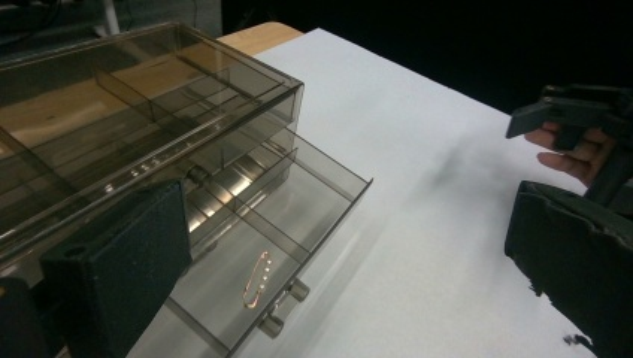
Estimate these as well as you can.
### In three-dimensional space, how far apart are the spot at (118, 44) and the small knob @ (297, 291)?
I get 21.8 cm.

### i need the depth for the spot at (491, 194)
Maybe 35.9 cm.

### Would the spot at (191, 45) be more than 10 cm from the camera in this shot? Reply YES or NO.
YES

